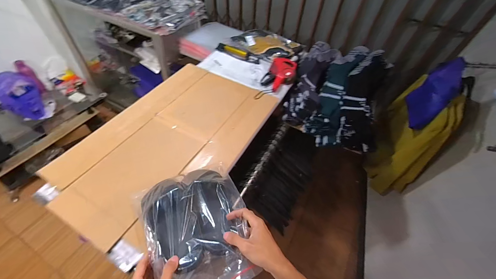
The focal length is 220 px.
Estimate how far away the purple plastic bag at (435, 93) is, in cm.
101.1
